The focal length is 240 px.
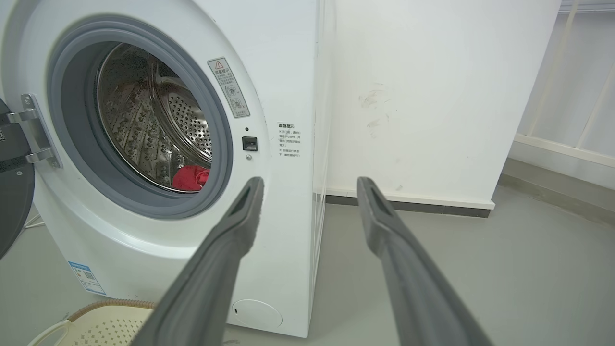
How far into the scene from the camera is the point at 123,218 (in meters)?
0.486

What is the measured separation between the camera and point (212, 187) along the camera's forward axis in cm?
40.6

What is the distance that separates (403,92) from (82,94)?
2.860 ft

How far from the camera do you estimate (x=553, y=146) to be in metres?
1.188

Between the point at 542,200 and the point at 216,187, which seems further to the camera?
the point at 542,200

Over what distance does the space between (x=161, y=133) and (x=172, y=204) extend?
0.427 meters

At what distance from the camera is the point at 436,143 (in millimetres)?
888

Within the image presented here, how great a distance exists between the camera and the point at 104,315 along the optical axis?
47.3 centimetres

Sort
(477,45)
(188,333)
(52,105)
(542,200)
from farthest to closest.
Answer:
(542,200) → (477,45) → (52,105) → (188,333)

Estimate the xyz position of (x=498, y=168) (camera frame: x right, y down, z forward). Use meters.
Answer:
(0.734, -0.009, 0.887)

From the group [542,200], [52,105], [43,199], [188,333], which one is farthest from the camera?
[542,200]

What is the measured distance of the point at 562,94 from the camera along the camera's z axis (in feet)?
3.598

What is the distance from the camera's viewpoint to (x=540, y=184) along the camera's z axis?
112.9 cm

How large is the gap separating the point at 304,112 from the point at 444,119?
0.742 metres

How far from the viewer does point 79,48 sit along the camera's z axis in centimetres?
34.0

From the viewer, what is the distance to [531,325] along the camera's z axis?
0.567m

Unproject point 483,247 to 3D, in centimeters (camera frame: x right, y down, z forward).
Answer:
(63.0, 27.3, 82.2)

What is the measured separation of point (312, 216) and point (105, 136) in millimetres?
486

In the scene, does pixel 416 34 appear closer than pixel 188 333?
No

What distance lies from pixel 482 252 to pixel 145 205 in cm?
101.3

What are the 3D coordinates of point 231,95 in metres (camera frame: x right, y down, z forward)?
(-0.104, -0.106, 0.335)

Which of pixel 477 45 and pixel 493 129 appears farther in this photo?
pixel 493 129

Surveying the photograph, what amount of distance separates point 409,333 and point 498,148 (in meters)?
1.058
